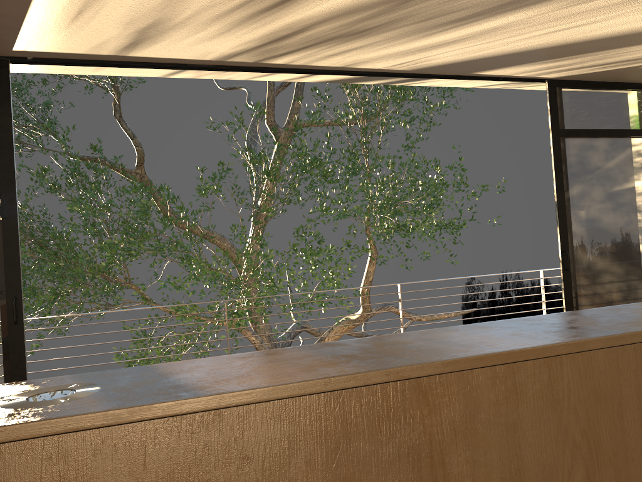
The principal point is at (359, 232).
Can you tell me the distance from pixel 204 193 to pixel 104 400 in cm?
756

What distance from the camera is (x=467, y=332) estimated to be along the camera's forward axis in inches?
45.4

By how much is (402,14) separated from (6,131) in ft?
8.39

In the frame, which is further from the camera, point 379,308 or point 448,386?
point 379,308

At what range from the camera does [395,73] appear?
430 cm

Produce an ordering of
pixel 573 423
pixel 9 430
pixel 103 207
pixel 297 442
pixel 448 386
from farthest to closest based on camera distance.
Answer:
pixel 103 207, pixel 573 423, pixel 448 386, pixel 297 442, pixel 9 430

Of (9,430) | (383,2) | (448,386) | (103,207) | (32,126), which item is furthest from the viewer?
(32,126)

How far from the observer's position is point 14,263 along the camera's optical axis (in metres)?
3.42

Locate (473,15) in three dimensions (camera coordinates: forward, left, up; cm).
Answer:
(265, -55, 104)

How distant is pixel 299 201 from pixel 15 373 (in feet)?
19.6

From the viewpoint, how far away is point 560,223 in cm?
474

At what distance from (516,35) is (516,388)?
262 centimetres

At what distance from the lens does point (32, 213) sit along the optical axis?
30.3 feet

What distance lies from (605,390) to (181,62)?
138 inches

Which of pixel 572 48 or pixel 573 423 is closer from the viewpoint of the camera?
pixel 573 423

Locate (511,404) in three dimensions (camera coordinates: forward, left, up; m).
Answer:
(0.94, -0.26, -0.29)

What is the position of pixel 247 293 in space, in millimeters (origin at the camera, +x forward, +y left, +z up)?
(7919, 1599, -867)

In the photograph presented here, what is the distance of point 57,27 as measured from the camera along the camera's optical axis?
2771mm

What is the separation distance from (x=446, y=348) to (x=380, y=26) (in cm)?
222

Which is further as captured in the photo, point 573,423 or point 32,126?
point 32,126

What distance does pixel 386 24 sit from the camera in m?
2.81

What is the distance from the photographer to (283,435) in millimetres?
811

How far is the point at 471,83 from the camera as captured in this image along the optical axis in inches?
198
